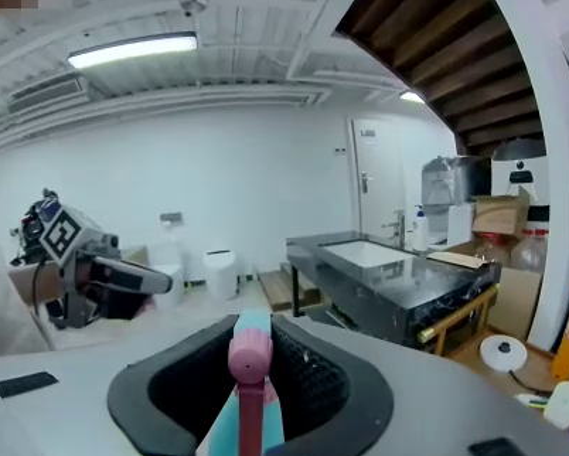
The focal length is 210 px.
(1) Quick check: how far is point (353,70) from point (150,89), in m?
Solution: 2.866
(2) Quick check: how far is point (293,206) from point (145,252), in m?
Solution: 2.177
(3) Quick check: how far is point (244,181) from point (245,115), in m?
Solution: 0.954
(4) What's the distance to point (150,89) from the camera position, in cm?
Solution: 230.7
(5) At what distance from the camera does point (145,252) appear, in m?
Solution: 2.501
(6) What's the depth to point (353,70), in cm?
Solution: 247.8
